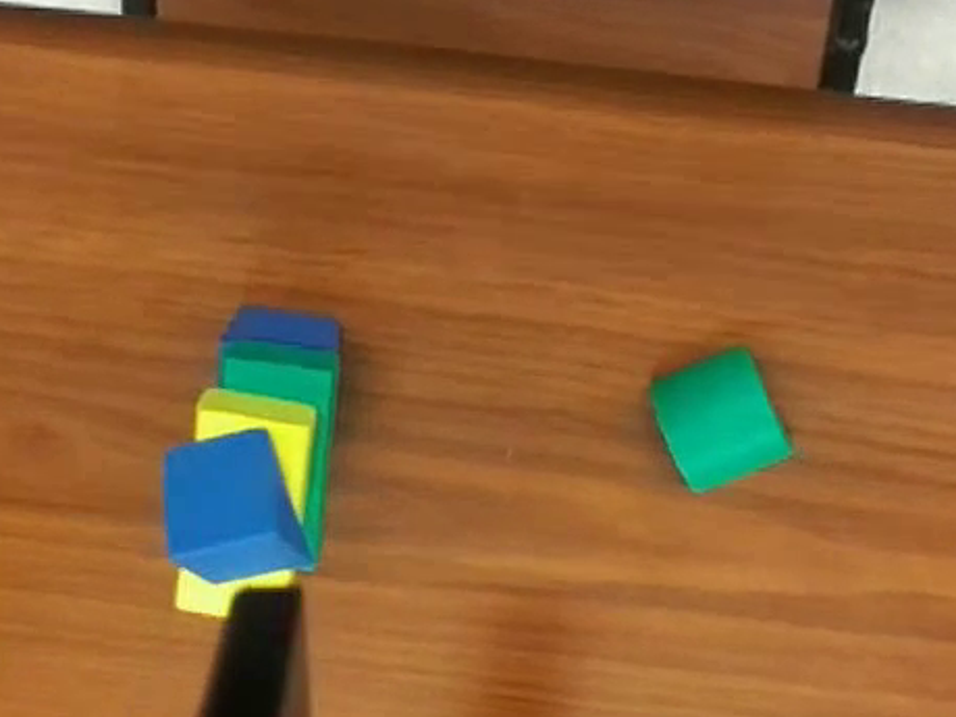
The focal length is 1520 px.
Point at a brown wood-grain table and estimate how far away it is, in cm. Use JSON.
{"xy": [470, 524], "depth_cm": 46.2}
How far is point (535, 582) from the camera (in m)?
0.468
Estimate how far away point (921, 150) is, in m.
0.402
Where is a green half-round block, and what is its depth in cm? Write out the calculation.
Position in the image: (720, 425)
Opposite edges: (692, 362), (742, 478)
Apparent size = sqrt((742 - 692)^2 + (478 - 362)^2) = 126 px
Physical size: about 3.5 cm
Distance = focal length * physical size / apparent size = 1520 * 3.5 / 126 = 42.2 cm
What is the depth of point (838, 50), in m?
1.075
